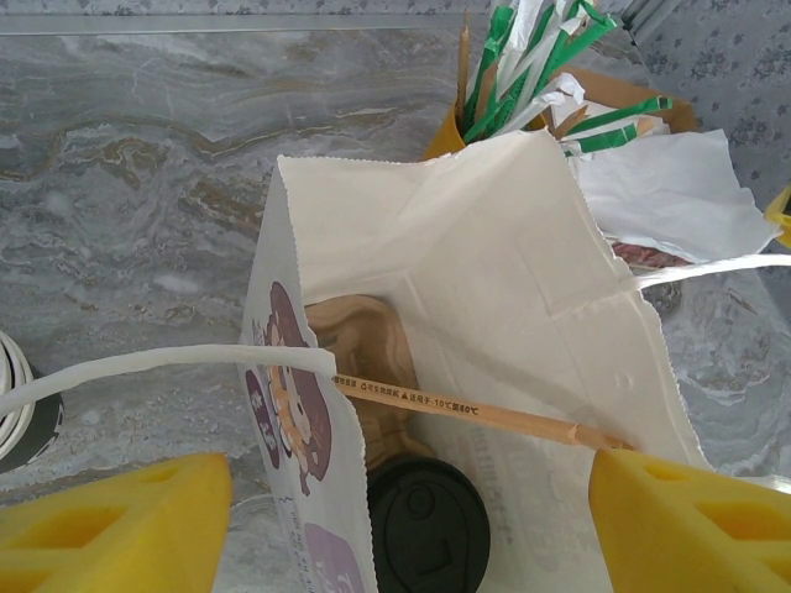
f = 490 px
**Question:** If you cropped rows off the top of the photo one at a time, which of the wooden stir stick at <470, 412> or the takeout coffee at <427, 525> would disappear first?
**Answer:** the wooden stir stick

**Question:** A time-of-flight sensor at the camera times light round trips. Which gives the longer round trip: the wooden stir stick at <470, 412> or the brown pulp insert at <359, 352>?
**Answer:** the brown pulp insert

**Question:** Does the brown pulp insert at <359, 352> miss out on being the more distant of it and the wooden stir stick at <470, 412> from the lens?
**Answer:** no

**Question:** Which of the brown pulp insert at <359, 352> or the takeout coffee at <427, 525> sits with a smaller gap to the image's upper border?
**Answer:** the brown pulp insert

